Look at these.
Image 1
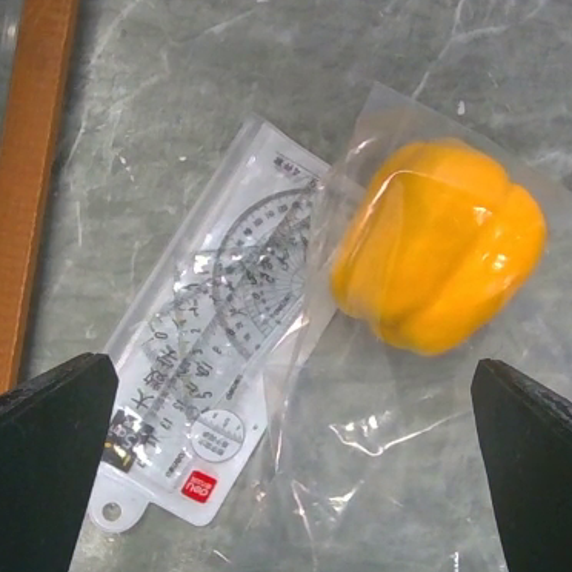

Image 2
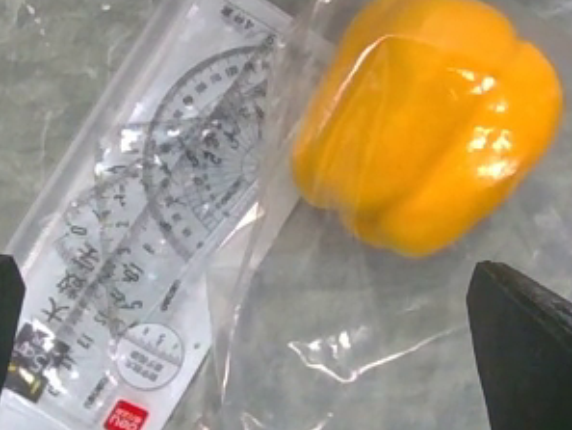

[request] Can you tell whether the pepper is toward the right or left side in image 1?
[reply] right
